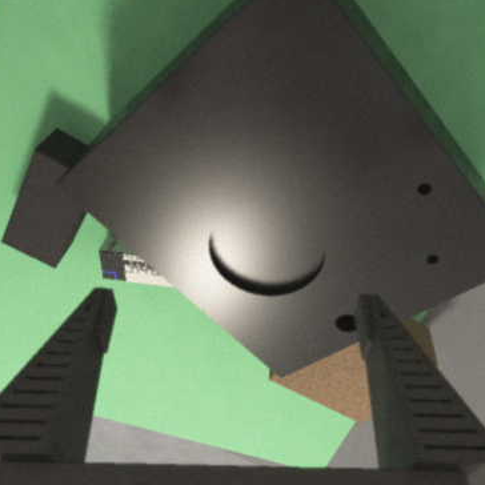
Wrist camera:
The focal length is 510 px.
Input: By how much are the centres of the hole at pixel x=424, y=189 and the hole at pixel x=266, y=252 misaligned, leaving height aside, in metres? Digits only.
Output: 0.060
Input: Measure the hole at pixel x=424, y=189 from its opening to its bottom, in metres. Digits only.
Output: 0.004
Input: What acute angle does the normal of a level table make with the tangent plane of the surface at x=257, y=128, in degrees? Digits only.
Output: 90
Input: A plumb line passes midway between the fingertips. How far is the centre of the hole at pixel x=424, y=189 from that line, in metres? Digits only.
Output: 0.058
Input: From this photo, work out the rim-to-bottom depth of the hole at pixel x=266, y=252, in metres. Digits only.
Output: 0.004
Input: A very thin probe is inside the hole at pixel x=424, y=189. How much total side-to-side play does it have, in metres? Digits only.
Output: 0.005
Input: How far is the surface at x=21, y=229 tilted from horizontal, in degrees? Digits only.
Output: 0
